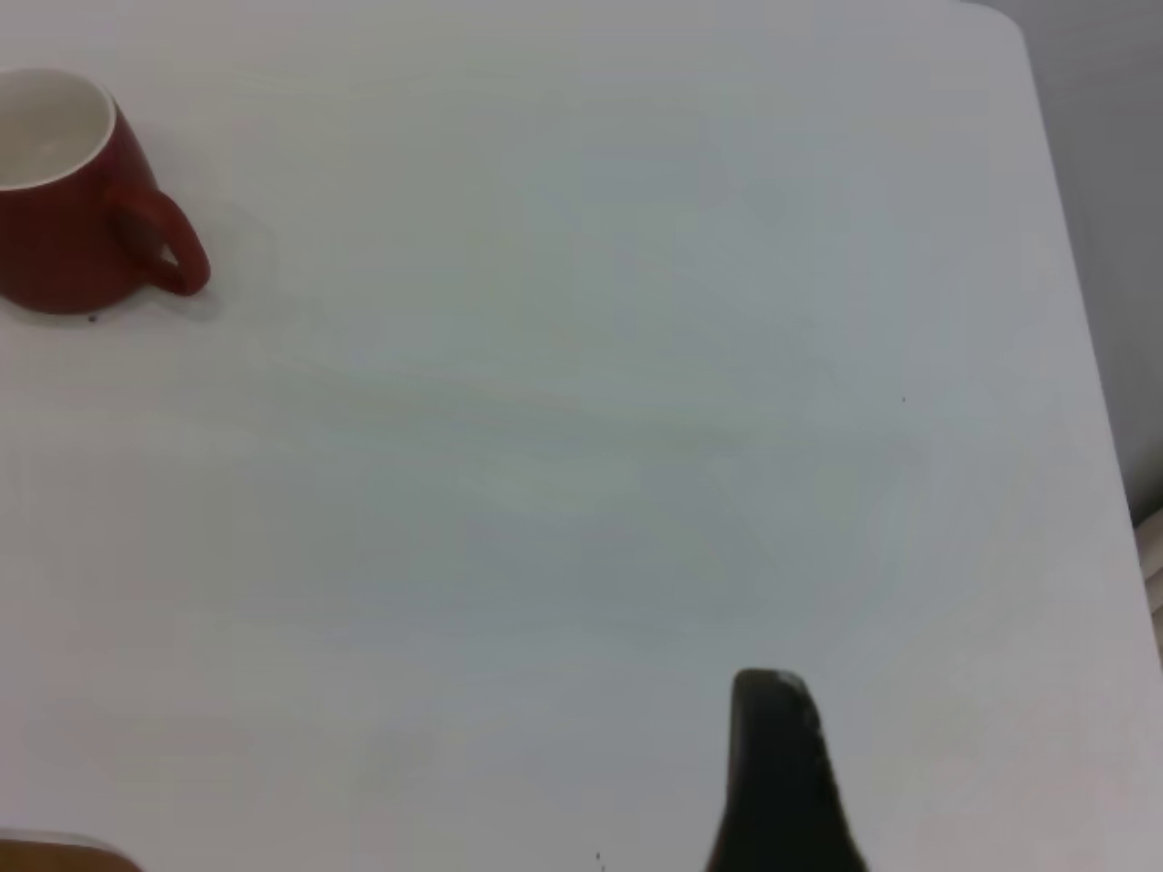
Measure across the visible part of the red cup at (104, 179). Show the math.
Real size ≈ 10.2 cm
Edges: (104, 89), (104, 306)
Size in pixels = 306 − 89 = 217 px
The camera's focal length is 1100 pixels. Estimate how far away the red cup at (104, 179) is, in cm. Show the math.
Depth = focal length × real size ÷ size in pixels = 1100 × 10.2 ÷ 217 = 51.7 cm
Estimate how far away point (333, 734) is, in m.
0.46
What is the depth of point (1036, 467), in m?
0.55
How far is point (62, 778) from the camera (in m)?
0.44
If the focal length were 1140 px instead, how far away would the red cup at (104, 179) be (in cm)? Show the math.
Depth = focal length × real size ÷ size in pixels = 1140 × 10.2 ÷ 217 = 53.6 cm
